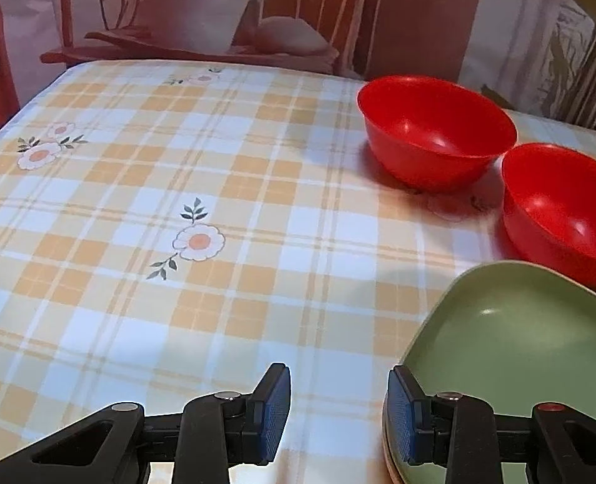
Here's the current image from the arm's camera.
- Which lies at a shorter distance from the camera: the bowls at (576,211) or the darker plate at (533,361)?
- the darker plate
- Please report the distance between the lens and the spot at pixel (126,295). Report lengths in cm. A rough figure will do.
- I'd estimate 25 cm.
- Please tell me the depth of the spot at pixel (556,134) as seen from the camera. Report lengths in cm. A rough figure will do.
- Its depth is about 43 cm.
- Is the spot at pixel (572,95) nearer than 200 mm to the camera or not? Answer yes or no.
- no
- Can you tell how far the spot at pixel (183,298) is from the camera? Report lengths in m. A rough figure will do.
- I'd estimate 0.26 m.
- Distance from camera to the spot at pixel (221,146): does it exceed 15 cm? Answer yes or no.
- yes
